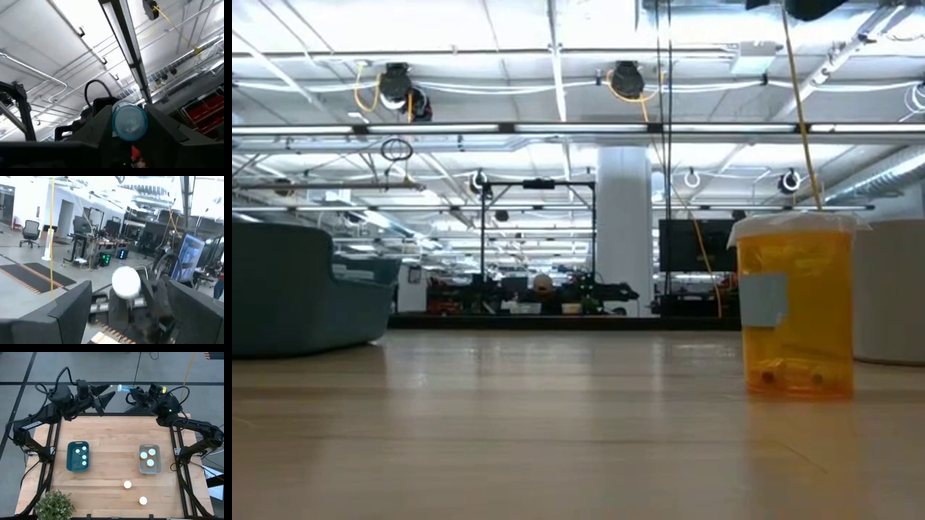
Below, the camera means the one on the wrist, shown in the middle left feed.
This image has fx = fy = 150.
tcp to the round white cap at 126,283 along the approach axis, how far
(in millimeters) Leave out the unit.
26
